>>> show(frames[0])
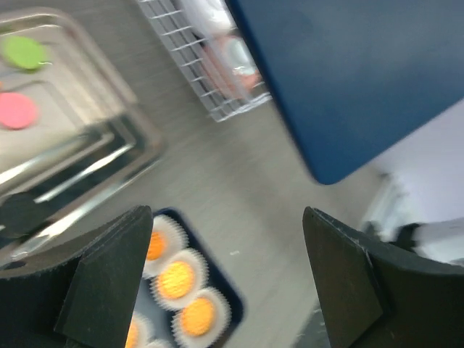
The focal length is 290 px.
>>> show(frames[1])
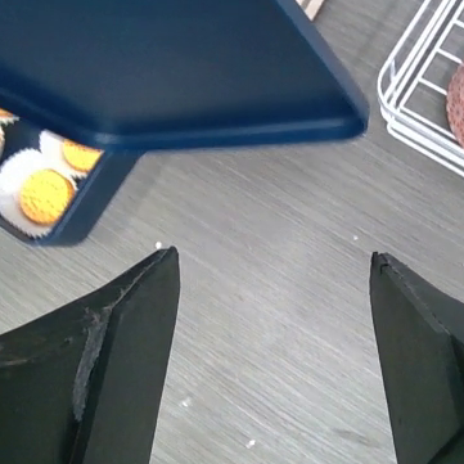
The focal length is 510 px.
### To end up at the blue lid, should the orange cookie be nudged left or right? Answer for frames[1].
right

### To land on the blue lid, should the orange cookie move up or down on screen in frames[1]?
up

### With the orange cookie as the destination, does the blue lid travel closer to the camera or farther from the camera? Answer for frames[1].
farther

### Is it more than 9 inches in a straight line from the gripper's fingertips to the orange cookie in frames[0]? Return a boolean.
true

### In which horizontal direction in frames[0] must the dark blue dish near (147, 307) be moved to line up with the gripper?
right

